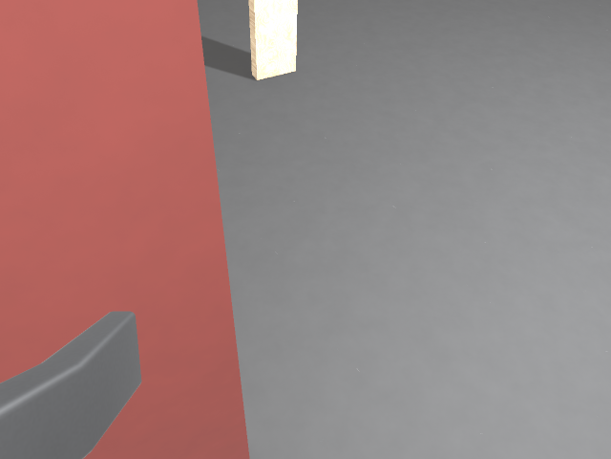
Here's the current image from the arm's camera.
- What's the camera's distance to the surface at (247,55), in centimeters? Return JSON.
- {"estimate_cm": 213.1}
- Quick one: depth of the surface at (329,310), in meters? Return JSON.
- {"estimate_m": 1.211}
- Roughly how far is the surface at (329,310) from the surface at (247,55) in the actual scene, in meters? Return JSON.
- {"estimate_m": 1.347}
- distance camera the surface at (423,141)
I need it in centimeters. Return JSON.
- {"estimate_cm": 173.0}
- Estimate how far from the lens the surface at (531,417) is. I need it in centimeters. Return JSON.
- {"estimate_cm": 103.8}
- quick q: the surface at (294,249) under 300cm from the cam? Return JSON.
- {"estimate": true}
